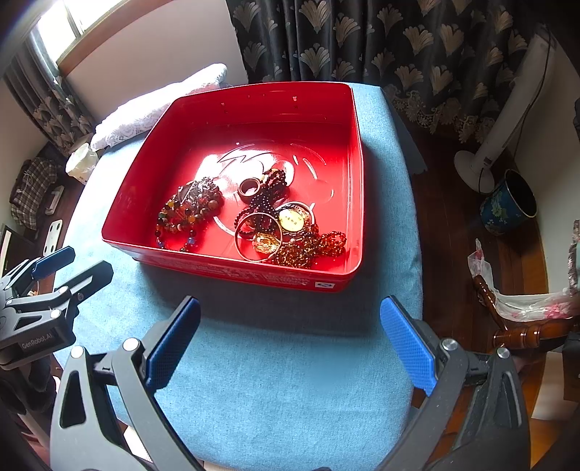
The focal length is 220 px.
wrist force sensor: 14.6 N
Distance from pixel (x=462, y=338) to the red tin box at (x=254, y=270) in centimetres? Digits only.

84.9

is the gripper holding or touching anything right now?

No, the jaws are open and empty.

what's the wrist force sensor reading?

The wrist force sensor reads 14.6 N.

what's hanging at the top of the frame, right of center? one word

Curtain

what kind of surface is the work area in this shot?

A blue cloth-like surface

